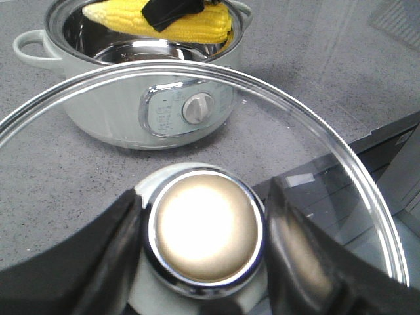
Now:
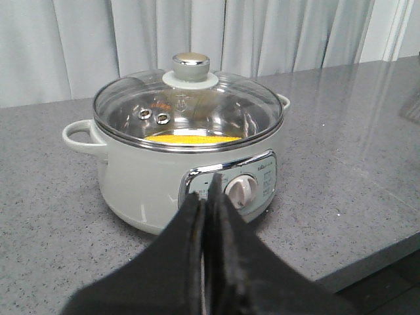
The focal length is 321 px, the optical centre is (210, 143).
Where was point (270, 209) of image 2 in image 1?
[228, 122]
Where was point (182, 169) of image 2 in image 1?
[141, 87]
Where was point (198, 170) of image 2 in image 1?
[157, 88]
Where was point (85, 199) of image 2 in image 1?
[48, 112]
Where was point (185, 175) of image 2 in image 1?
[144, 92]
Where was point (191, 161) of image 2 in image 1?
[149, 78]
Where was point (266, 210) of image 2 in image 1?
[224, 124]
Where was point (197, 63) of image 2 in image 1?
out of view
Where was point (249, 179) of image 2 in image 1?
[206, 97]
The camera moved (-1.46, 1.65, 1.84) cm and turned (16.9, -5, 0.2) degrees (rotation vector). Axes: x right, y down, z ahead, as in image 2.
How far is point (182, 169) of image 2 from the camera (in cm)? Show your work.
Match in image 1: (141, 87)
Lens distortion: small
Without the rotation = (141, 87) rotated by (-16.9, 5, -0.2) degrees = (170, 183)
Parallax in y = 183 − 169 = 14 px
Pixels from centre = 183 − 143 = 40 px
Depth = (focal length × move down − pixels from centre × move ahead) ÷ parallax = (321 × 1.65 − 40 × 1.84) ÷ 14 = (529.65 − 73.6) ÷ 14 = 456.05 ÷ 14 = 32.6 cm
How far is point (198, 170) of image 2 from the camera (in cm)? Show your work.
Match in image 1: (157, 88)
Lens distortion: small
Without the rotation = (157, 88) rotated by (-16.9, 5, -0.2) degrees = (186, 184)
Parallax in y = 184 − 170 = 14 px
Pixels from centre = 184 − 143 = 41 px
Depth = (focal length × move down − pixels from centre × move ahead) ÷ parallax = (321 × 1.65 − 41 × 1.84) ÷ 14 = (529.65 − 75.44) ÷ 14 = 454.21 ÷ 14 = 32.4 cm
